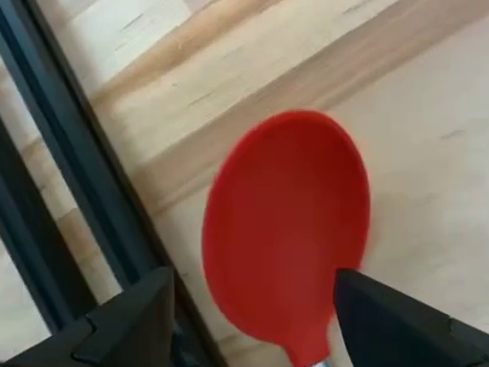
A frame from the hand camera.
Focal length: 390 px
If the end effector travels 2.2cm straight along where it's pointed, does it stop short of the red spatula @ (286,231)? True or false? True.
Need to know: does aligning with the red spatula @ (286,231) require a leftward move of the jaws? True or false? False.
